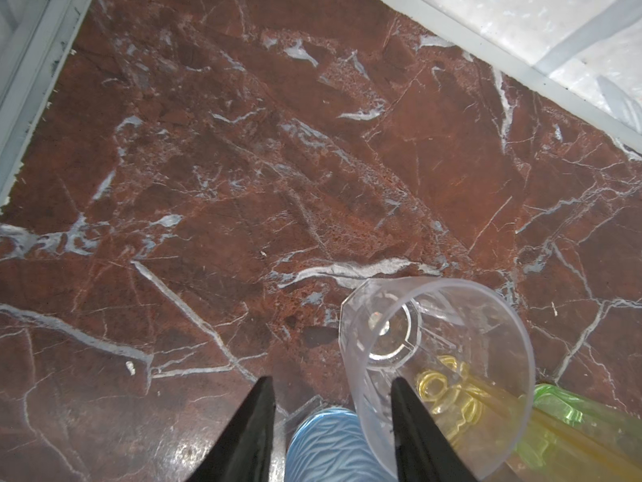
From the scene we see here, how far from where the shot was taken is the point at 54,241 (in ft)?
0.574

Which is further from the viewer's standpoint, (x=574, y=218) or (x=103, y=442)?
(x=574, y=218)

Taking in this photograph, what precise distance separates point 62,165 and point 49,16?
91 mm

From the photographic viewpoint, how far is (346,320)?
19.5 cm

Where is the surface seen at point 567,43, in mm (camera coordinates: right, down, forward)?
(207, -154, 213)

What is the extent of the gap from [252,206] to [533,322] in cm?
24.4

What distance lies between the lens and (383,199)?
20.2 cm

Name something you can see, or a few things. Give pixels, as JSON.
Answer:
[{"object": "short clear tumbler", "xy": [435, 366]}]

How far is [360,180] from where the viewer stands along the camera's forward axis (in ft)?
0.656

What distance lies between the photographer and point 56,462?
0.174 m

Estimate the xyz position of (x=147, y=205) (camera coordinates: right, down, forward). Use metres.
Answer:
(-0.111, -0.022, 0.182)

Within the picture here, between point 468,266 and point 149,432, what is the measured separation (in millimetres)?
250

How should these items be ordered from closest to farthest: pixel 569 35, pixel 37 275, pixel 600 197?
pixel 37 275, pixel 569 35, pixel 600 197

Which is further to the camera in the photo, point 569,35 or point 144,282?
point 569,35

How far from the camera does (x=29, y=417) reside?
0.173 m

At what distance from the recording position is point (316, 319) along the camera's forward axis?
195 millimetres

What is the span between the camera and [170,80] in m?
0.184

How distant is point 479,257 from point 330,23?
0.204 metres
